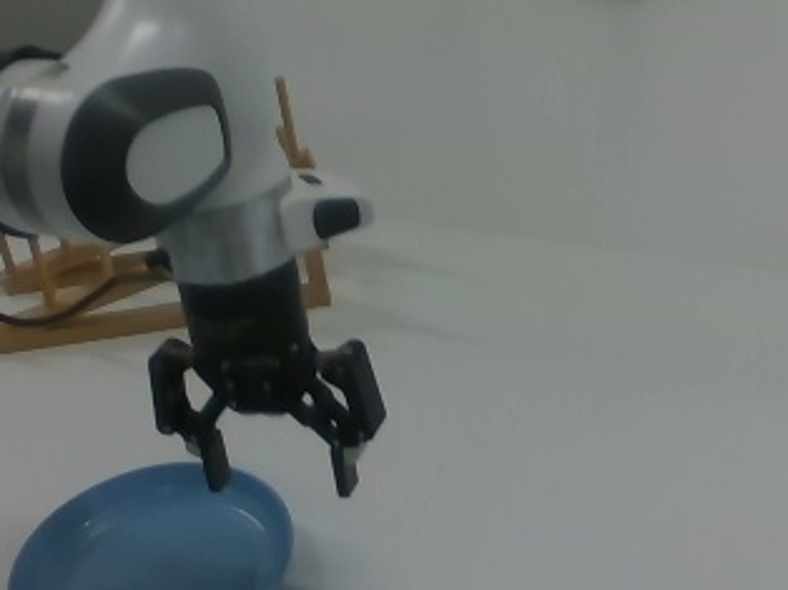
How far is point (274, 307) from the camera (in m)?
0.909
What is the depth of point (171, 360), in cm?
97.2
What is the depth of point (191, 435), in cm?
98.5
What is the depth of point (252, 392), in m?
0.955
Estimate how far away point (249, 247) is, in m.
0.882
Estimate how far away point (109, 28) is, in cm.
80.9
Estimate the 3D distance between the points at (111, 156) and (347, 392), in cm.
23.4
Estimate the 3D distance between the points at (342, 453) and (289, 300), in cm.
10.9
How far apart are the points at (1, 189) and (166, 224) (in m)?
0.110
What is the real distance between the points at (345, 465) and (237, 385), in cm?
8.6
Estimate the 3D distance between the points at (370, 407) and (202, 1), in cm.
27.8
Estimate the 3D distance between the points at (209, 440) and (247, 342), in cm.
11.2
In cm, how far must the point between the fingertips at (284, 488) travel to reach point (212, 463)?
5.0
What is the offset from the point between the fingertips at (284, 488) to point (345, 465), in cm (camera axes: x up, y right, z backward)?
1.8, 4.1, 3.3
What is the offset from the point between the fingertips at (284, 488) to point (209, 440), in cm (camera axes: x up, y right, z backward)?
3.1, -4.9, 0.3
